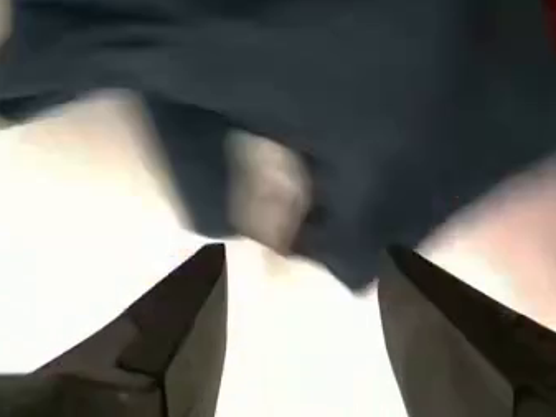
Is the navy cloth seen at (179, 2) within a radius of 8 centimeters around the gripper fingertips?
no
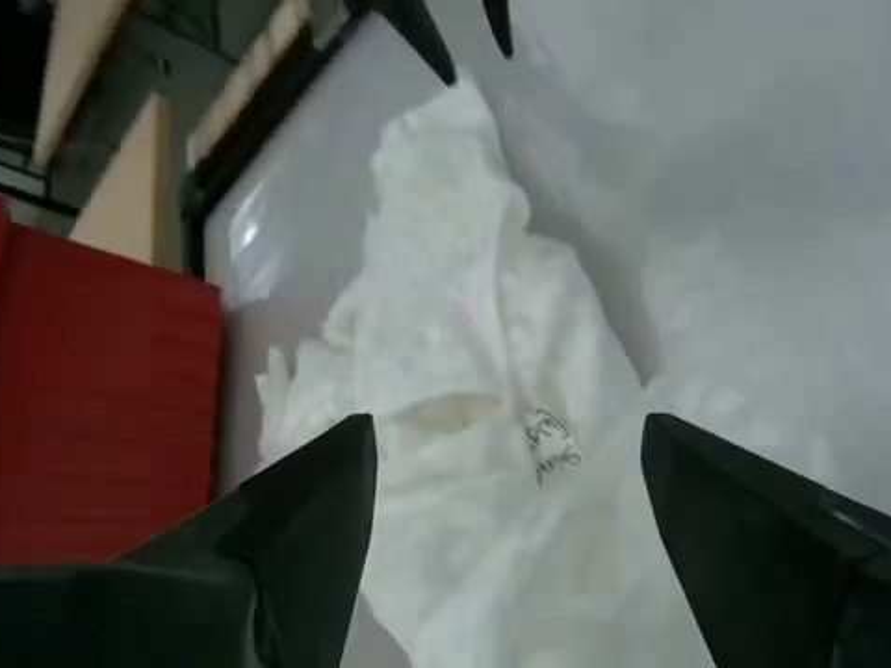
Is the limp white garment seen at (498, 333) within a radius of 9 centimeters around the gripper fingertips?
no
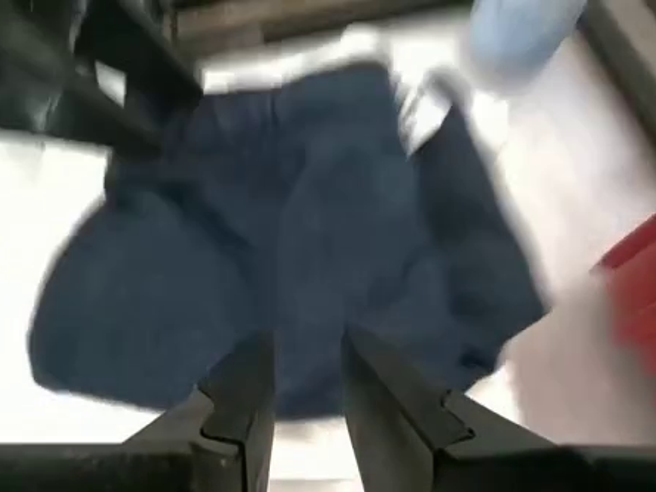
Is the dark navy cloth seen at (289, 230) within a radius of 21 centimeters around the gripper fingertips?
yes
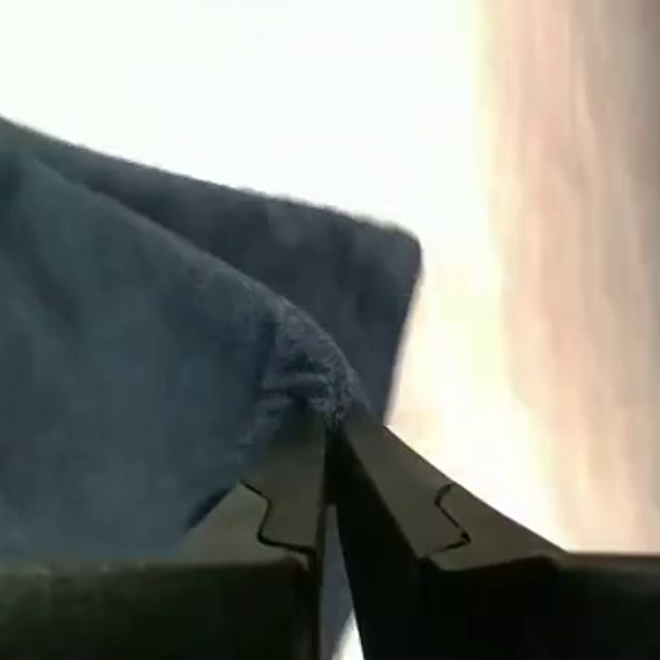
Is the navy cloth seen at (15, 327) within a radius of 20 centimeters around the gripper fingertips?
yes
